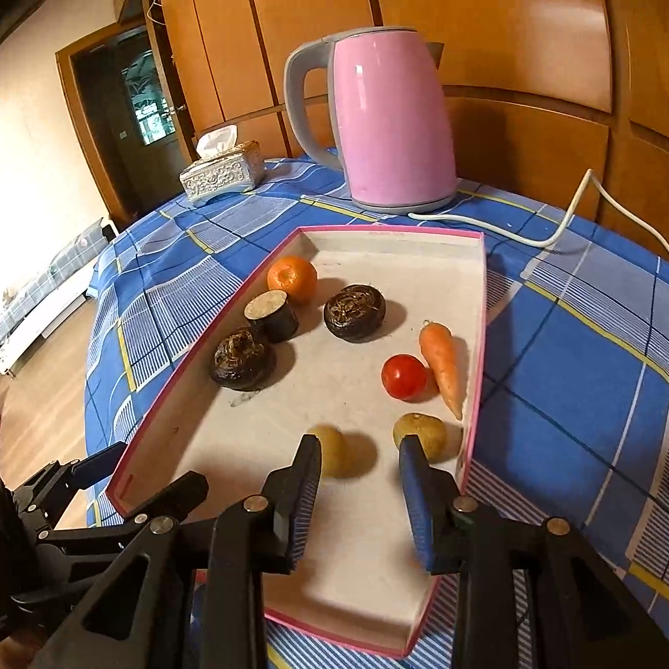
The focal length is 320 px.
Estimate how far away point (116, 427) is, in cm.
21.8
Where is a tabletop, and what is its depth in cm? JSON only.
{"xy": [573, 360], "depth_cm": 19.3}
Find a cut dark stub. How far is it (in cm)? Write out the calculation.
Location: (272, 316)
Edges: (251, 327), (292, 309)
Size in the image = sqrt((292 - 251)^2 + (327 - 309)^2) = 45 px
Real size ≈ 3.3 cm
Distance from the camera = focal length * real size / size in the image = 320 * 3.3 / 45 = 23.5 cm
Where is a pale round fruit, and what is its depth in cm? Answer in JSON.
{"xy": [333, 450], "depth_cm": 15.3}
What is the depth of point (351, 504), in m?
0.150
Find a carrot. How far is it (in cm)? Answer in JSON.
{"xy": [441, 358], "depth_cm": 18.2}
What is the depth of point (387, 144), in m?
0.292
